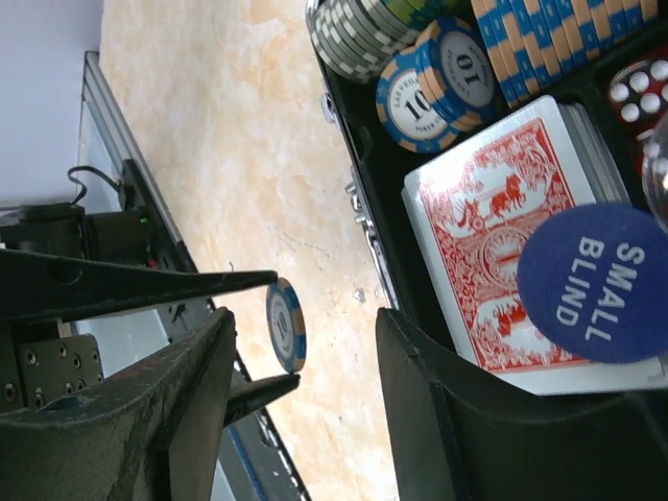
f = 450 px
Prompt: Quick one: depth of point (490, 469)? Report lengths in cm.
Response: 5.7cm

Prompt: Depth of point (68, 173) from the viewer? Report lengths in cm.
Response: 72.4cm

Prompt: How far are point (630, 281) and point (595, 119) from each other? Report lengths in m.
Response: 0.049m

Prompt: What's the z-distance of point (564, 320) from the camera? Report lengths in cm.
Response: 14.2cm

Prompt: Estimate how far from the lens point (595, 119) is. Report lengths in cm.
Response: 13.6cm

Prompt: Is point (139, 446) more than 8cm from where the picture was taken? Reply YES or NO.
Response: NO

